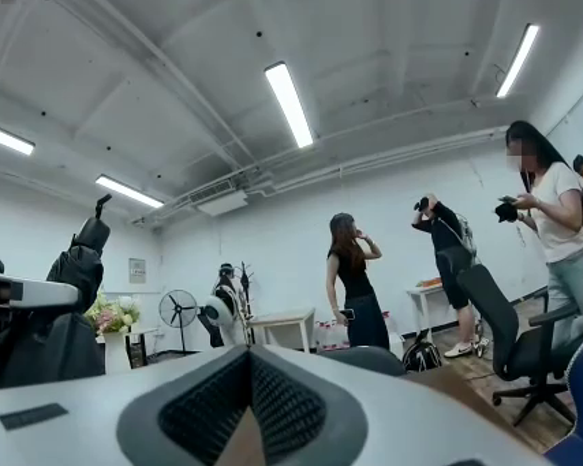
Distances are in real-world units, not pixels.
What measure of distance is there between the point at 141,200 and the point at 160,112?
52.82 inches

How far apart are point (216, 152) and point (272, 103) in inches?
42.05

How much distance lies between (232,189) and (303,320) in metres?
2.248

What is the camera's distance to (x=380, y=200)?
324.5 cm

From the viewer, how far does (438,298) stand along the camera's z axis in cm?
270.2

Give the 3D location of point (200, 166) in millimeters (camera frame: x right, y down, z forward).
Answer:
(-1519, -1159, 3193)

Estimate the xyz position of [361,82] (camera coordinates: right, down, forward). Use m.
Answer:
(1.090, -2.184, 2.686)

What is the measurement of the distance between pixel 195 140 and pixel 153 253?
2.925 m

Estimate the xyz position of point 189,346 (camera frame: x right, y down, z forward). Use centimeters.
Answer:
(-200.3, 231.5, 349.9)

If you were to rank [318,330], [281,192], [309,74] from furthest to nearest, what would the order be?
[281,192] → [318,330] → [309,74]

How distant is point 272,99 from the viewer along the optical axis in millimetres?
2575

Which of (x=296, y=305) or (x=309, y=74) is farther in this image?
(x=296, y=305)

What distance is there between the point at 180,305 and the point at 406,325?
3.961 metres

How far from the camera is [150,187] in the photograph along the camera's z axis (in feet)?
10.366

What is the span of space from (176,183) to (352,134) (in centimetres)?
330.5

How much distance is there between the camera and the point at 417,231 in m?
2.996

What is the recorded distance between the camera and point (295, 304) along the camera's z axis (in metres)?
3.244

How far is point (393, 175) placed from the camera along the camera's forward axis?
326.7cm

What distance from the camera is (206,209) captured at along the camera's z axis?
140.37 inches

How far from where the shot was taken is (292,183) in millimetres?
3252

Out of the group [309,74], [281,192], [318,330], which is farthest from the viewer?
[281,192]

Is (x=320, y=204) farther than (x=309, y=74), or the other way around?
(x=320, y=204)

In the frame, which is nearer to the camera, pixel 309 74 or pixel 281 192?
pixel 309 74
